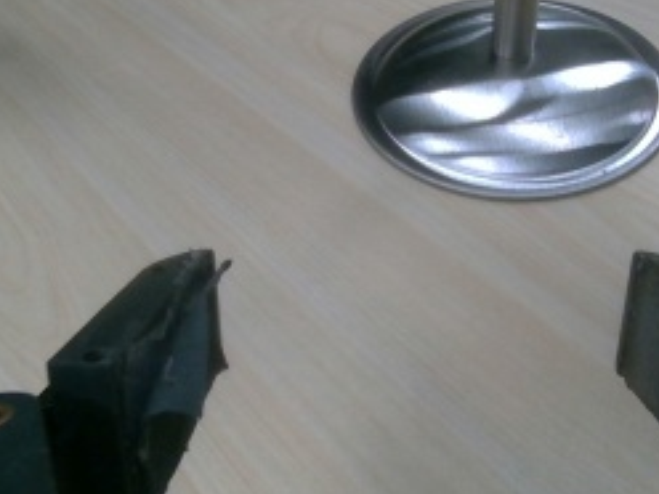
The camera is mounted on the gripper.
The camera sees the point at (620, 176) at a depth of 9 inches.
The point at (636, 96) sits 10 inches from the camera.
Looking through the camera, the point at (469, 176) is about 9 inches away.
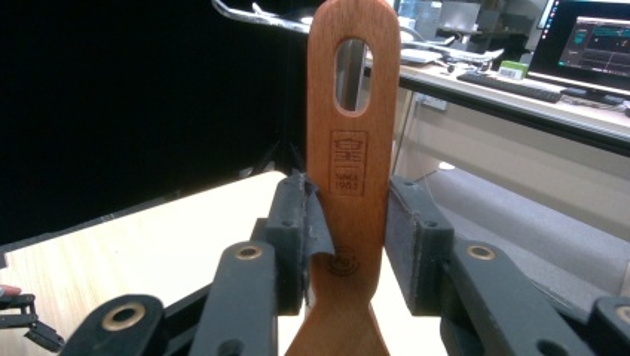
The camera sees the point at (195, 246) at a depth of 22 inches.
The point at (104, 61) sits 29 inches from the camera.
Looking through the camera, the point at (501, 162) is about 58 inches away.
